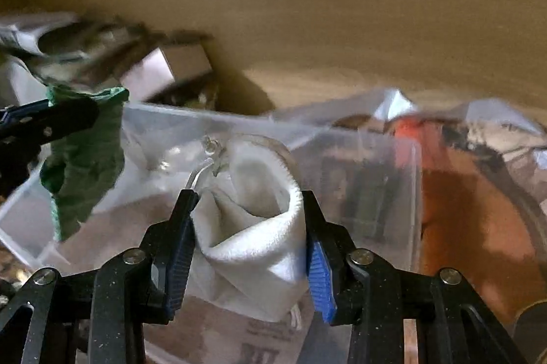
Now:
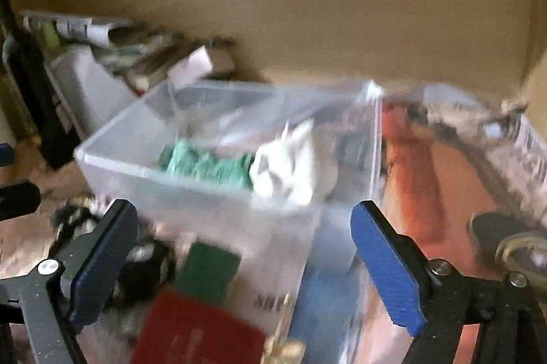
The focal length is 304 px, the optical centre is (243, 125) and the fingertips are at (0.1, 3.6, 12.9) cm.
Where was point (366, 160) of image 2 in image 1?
[392, 219]
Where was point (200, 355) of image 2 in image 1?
out of view
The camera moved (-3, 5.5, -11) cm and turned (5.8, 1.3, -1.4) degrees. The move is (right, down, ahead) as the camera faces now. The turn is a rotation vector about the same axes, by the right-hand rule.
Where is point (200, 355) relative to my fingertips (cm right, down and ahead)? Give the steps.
Same point in image 1: out of view, so can't triangulate
Estimated depth ~ 12.6 cm
Right of the camera ~ -2.3 cm
Down from the camera ~ 12.2 cm
Offset = (right, down, depth) - fingertips = (-2.3, 12.2, 12.6) - (0.1, 3.6, 12.9) = (-2.4, 8.6, -0.3) cm
Is that point where the fingertips would close? no
